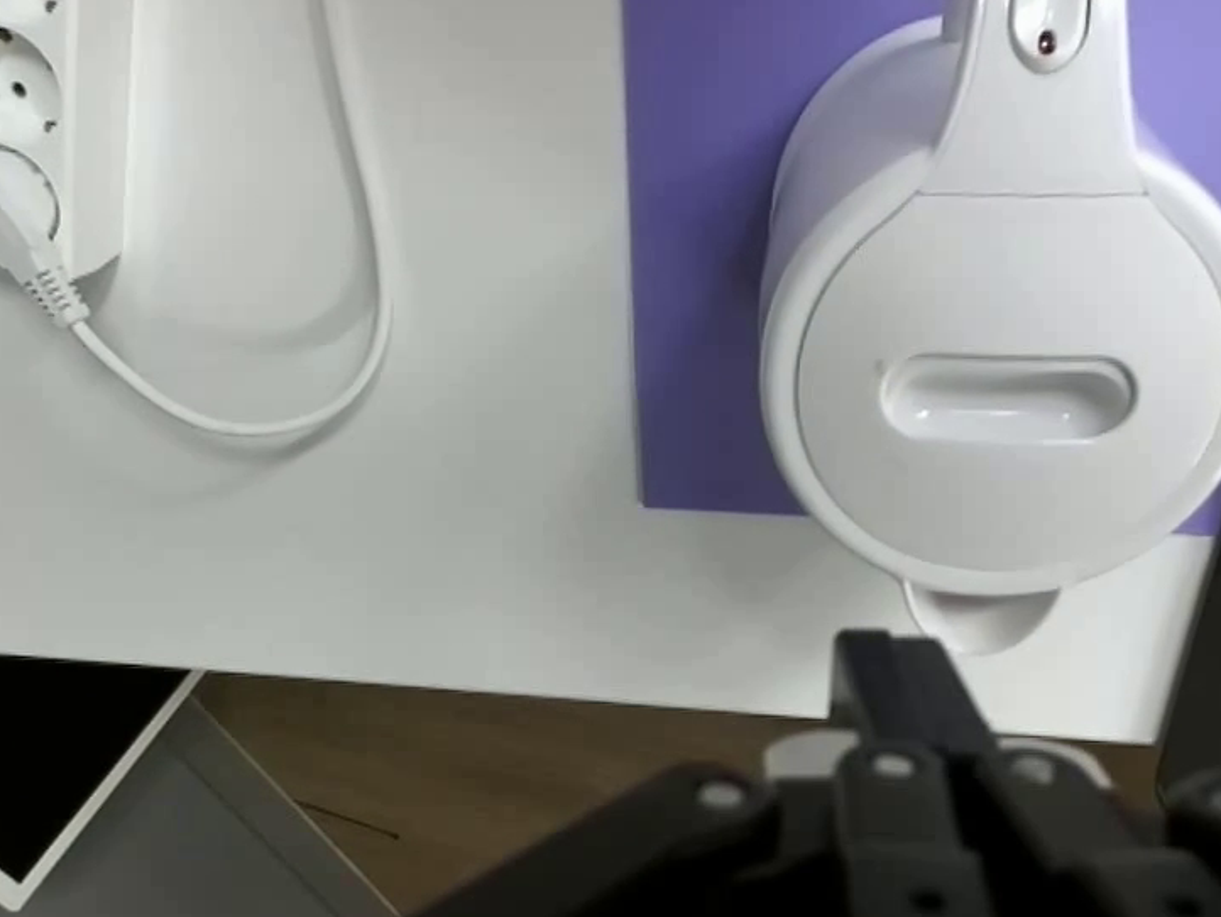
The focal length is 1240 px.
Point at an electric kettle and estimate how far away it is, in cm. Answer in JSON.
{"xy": [1020, 280], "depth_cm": 28.6}
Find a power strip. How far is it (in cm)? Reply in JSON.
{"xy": [105, 119], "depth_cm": 46.6}
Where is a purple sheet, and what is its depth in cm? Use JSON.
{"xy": [692, 320], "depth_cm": 49.2}
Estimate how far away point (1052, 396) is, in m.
0.306
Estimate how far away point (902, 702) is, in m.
0.146
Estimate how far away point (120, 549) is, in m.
0.588
